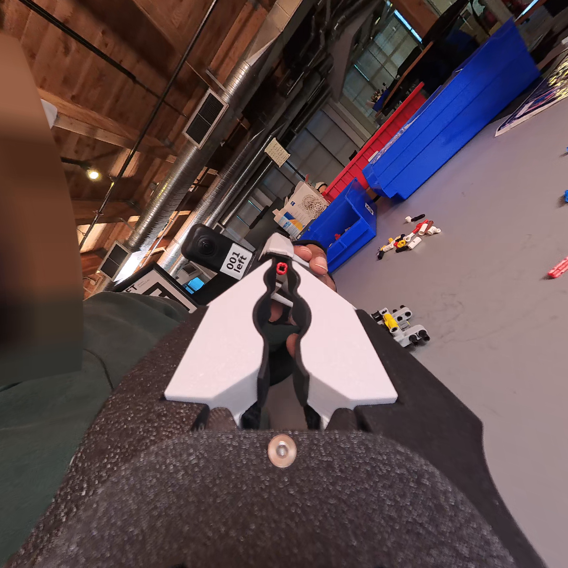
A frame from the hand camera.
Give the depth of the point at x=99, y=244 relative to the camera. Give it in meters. Relative to the camera, the point at x=99, y=244 sits at a depth of 4.184 meters.
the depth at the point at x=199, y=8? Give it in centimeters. In this image, the depth of the point at x=199, y=8 is roughly 282.0 centimeters.
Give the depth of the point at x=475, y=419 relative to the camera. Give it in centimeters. The point at x=475, y=419 appears at a camera distance of 12.4 centimeters.
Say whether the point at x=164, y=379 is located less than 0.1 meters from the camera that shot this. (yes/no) Yes.
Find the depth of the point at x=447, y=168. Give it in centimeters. The camera sees the point at x=447, y=168 at a depth of 43.7 centimeters.
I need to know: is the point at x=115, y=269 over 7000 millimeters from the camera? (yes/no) No.
